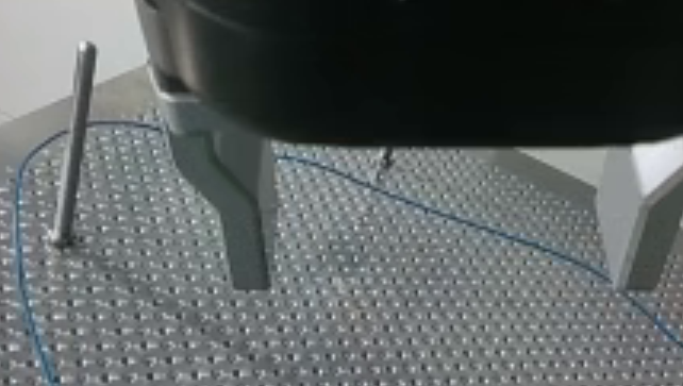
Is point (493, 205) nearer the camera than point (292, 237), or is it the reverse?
point (292, 237)
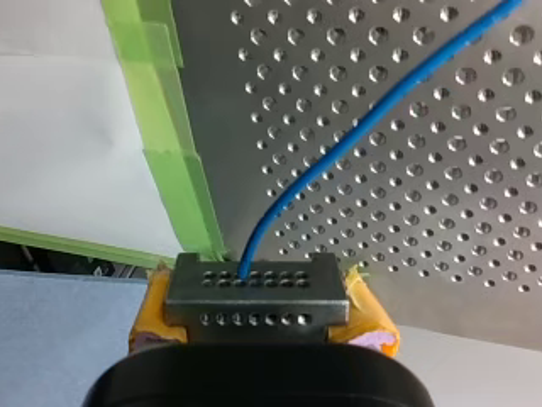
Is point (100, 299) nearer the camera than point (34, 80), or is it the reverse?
point (34, 80)
